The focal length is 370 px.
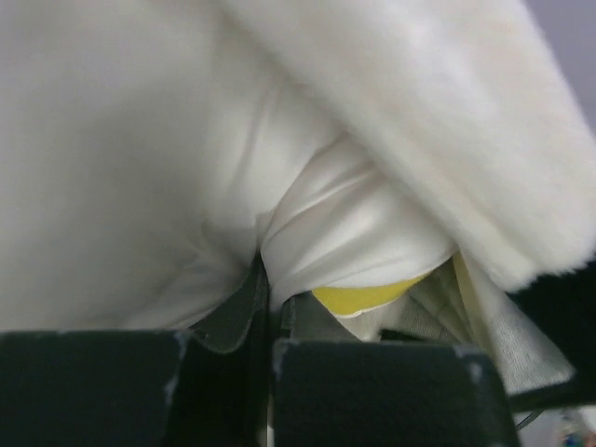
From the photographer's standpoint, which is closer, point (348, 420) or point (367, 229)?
point (348, 420)

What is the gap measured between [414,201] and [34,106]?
0.425ft

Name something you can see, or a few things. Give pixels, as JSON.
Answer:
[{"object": "yellow band", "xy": [368, 296]}]

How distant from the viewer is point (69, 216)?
13.0 cm

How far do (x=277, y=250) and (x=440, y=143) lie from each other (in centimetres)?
6.1

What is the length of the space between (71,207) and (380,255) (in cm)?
11.0

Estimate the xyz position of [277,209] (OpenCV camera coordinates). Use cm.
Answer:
(-0.6, -0.6, 12.4)

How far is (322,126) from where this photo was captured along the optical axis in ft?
0.398

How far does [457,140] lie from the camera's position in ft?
0.365

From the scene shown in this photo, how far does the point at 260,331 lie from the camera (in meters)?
0.084

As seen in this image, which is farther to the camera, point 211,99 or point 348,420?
point 211,99

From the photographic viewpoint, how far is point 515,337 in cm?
12.6

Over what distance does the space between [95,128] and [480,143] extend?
0.418 feet

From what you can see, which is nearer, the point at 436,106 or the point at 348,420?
the point at 348,420

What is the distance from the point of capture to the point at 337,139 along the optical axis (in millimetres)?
123

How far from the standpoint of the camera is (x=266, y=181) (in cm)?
12.4

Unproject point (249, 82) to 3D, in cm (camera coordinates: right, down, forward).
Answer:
(-1.6, -4.9, 12.5)

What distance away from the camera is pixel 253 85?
4.91 inches
